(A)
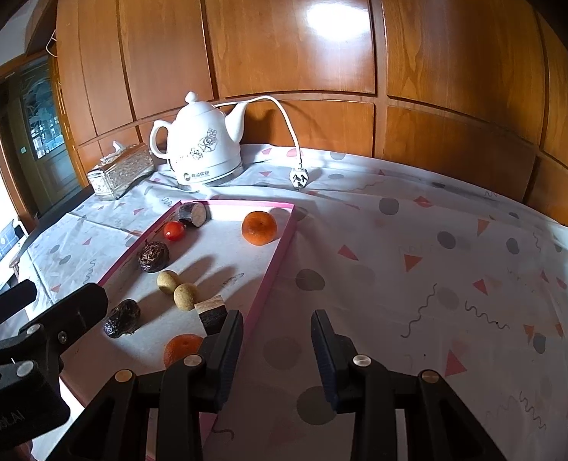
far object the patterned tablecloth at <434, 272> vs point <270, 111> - point <270, 111>
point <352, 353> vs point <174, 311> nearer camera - point <352, 353>
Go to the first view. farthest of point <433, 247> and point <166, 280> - point <433, 247>
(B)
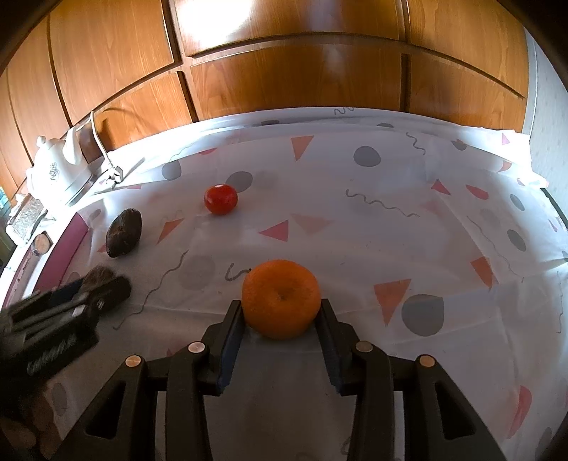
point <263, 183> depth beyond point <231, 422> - 130mm
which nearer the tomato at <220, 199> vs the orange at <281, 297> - the orange
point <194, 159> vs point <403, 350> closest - point <403, 350>
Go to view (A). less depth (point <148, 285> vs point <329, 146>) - point <148, 285>
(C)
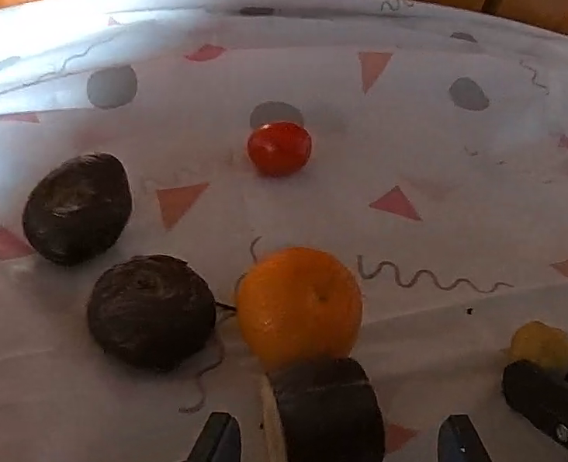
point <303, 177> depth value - 236mm
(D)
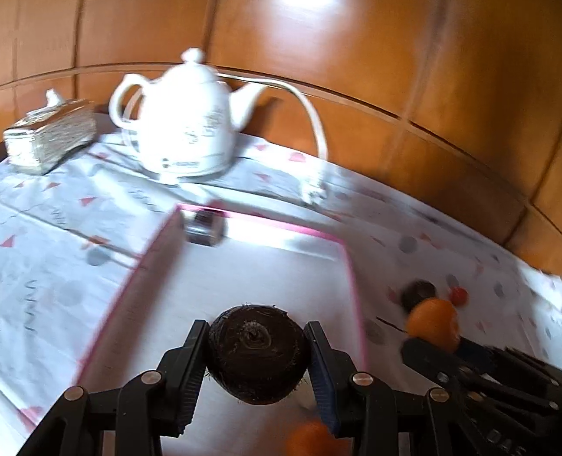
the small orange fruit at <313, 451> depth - 106mm
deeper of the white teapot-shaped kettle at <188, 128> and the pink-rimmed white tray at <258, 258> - the white teapot-shaped kettle
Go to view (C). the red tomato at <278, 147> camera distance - 226mm
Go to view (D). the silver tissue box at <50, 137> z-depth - 309mm
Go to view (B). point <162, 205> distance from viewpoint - 212mm
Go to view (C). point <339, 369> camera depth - 123mm
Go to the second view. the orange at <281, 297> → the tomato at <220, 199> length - 113mm
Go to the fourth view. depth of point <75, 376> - 103mm
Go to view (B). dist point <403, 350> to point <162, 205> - 248mm
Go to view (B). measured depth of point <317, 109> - 300mm
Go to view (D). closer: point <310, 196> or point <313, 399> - point <313, 399>
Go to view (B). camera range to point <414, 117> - 275mm
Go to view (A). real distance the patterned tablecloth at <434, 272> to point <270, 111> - 450mm
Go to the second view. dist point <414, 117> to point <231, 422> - 449mm
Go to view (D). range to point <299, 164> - 459mm
